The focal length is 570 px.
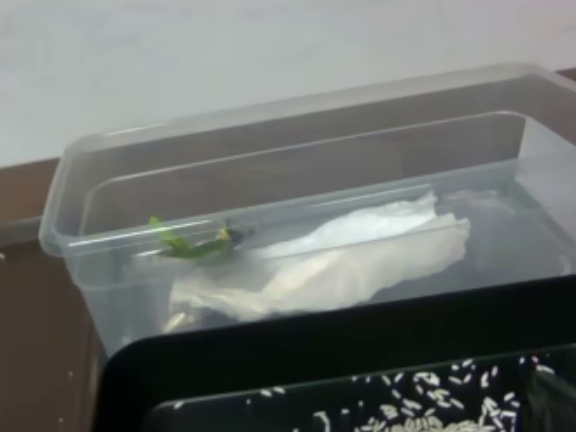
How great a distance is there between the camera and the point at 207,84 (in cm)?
59.0

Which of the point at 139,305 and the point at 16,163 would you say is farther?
the point at 16,163

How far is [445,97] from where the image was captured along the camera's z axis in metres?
0.408

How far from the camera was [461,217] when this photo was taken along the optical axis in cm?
30.4

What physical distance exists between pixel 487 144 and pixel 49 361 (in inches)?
13.08

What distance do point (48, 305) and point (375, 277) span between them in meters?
0.226

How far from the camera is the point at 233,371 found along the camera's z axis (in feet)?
0.988

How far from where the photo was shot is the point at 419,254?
31.1cm

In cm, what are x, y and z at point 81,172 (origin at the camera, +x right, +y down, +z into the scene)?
(-13.3, -2.8, 35.3)

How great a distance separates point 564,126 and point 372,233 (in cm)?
15.8

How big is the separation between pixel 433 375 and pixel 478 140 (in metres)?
0.188

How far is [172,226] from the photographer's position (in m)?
0.263

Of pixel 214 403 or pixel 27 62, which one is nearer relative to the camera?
pixel 214 403

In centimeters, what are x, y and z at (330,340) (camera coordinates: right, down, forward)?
(2.1, 6.5, 30.1)

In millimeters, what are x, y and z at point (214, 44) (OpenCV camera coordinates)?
(-76, -174, 571)

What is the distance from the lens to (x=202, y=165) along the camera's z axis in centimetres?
38.7

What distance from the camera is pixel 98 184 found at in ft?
1.209

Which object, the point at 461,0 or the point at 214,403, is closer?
the point at 214,403

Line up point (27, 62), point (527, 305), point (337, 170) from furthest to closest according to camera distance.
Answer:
point (27, 62) > point (337, 170) > point (527, 305)

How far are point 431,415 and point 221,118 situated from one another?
0.723ft

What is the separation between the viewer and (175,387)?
0.986ft

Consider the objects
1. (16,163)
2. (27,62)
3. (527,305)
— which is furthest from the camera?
(16,163)

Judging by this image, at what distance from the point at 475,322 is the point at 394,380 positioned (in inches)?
2.04
